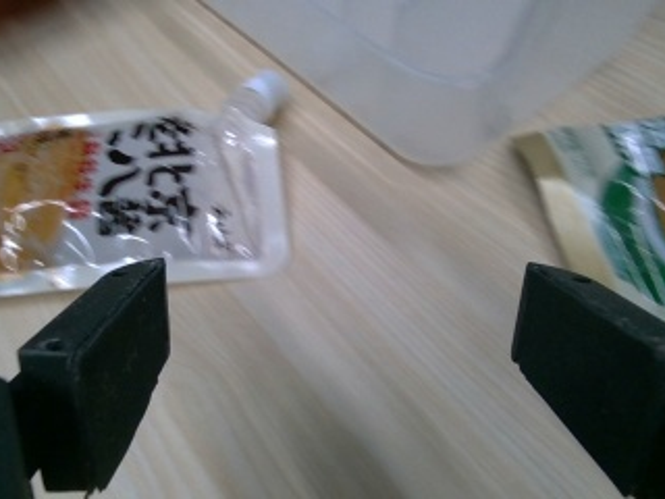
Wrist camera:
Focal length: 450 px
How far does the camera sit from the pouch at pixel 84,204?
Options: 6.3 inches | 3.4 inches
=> 6.3 inches
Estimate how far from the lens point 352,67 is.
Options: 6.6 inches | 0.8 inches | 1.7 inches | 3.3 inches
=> 6.6 inches
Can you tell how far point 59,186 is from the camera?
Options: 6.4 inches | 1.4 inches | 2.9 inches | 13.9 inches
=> 6.4 inches
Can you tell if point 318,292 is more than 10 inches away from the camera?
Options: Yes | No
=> No
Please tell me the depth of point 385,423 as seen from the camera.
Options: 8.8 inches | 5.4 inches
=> 5.4 inches
